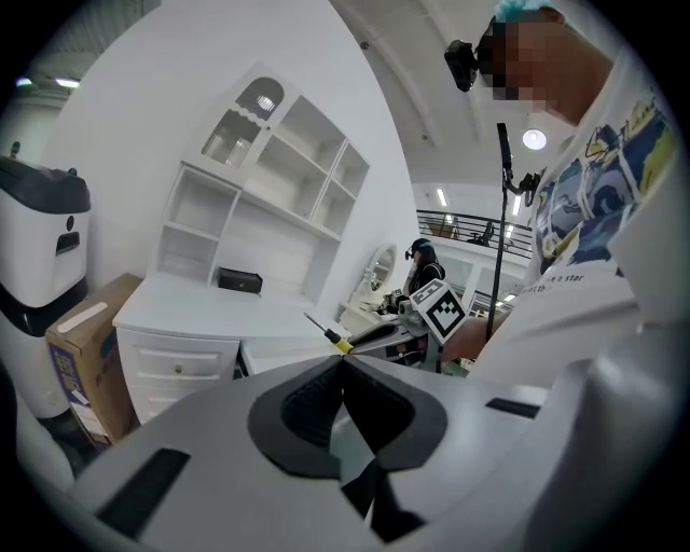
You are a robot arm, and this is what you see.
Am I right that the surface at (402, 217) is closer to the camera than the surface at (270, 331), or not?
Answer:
no
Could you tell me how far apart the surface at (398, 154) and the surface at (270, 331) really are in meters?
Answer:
2.20 m
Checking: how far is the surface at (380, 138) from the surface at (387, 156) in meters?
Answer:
0.22 m
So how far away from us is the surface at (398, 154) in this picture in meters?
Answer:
1.65 m
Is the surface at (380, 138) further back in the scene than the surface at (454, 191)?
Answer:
no
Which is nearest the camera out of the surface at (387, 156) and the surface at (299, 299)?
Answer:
the surface at (299, 299)
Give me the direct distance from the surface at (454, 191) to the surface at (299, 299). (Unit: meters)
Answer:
5.84 m
